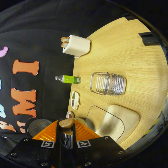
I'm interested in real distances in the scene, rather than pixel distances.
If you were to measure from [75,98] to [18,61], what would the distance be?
725mm

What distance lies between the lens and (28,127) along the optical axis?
1.007 ft

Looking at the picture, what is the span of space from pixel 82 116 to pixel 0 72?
972 millimetres

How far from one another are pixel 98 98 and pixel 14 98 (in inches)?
32.44

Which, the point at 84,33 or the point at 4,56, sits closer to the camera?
the point at 4,56

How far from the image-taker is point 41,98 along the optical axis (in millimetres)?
706

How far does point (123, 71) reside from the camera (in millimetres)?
267

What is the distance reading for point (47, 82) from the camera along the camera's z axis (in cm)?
71.9

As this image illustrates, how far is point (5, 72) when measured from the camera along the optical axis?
0.471 metres

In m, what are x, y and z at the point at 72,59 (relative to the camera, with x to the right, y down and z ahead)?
(-0.117, -0.309, 0.805)

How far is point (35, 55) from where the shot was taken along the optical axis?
2.018 feet

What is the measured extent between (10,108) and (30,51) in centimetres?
77.7

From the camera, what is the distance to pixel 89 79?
50.6 centimetres

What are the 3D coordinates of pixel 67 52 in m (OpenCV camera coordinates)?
(-0.119, -0.283, 0.554)

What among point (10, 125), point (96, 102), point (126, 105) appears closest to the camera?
point (126, 105)

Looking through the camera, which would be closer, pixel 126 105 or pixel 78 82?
pixel 126 105

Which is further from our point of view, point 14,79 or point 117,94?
point 14,79

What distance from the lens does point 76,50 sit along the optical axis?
48.0 cm

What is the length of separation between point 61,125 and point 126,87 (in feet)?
0.818

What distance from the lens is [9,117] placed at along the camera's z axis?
51.9 cm

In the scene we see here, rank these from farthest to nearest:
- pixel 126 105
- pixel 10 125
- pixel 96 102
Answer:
pixel 10 125 → pixel 96 102 → pixel 126 105

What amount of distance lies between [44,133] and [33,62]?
0.774 metres

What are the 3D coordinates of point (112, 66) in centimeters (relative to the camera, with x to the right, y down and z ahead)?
(13.4, -8.8, 32.7)
